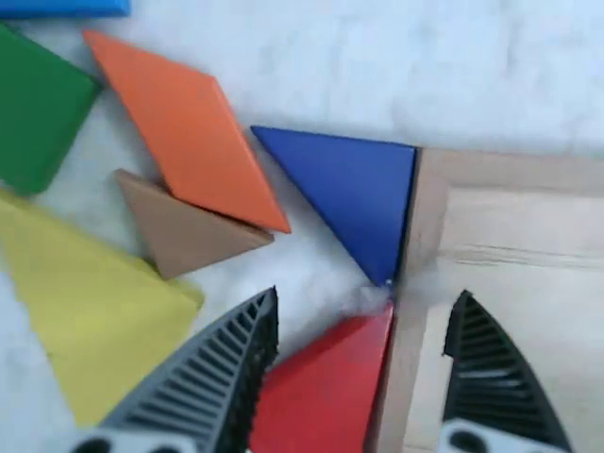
the orange parallelogram at <184, 142> distance from viewpoint = 12.1cm.
estimated 3D distance, the spot at <105, 361> to the orange parallelogram at <184, 142> = 7.6cm.
distance from camera to the green square at <38, 105> = 11.6cm.
the yellow triangle at <86, 322> distance from lens = 13.4cm.
camera-to-blue triangle at <354, 202> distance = 12.9cm.
the table at <377, 57> distance from lens = 12.6cm.
the red triangle at <326, 387> depth value = 14.0cm.
